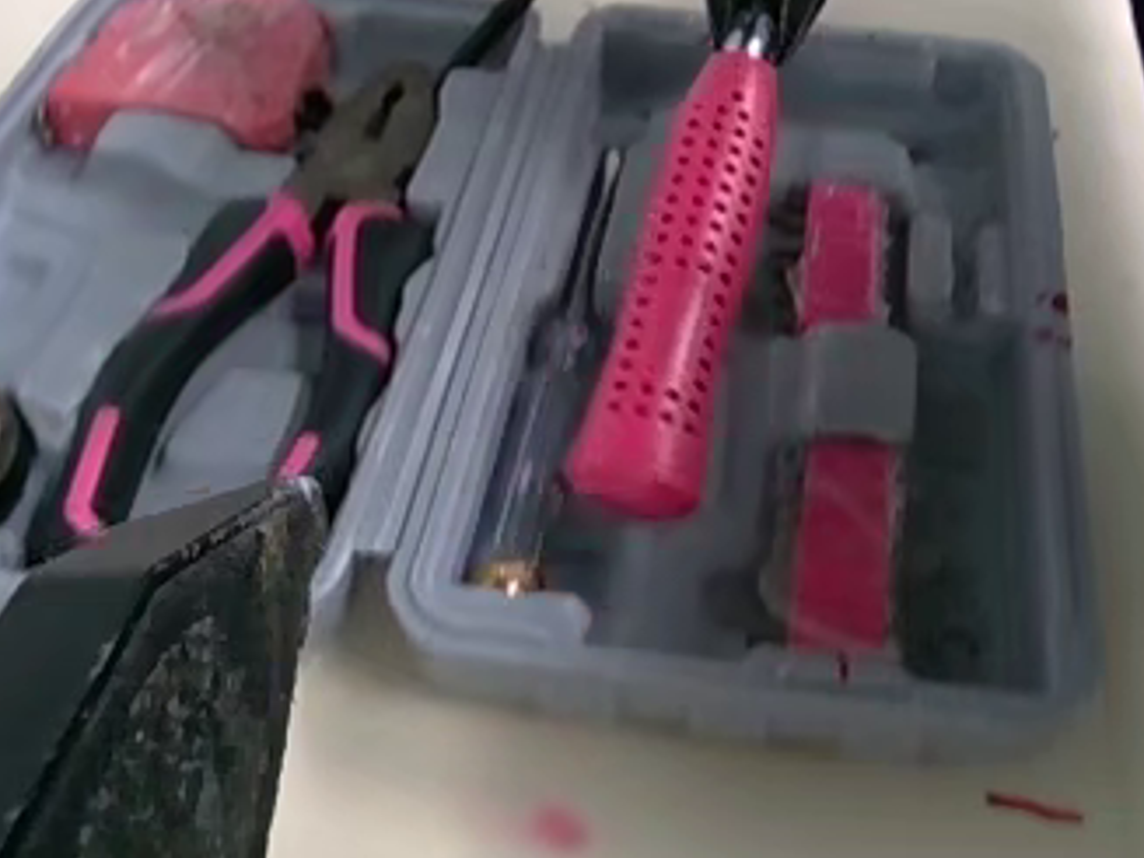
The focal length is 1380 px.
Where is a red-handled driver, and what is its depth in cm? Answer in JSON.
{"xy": [645, 432], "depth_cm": 22.2}
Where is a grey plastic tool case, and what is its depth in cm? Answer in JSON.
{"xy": [22, 250], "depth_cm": 29.7}
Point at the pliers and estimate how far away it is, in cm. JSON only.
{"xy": [334, 204], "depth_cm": 29.8}
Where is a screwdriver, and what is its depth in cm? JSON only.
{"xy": [505, 565], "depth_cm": 23.4}
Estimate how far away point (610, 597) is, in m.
0.235
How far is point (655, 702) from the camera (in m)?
0.221
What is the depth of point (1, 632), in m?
0.070
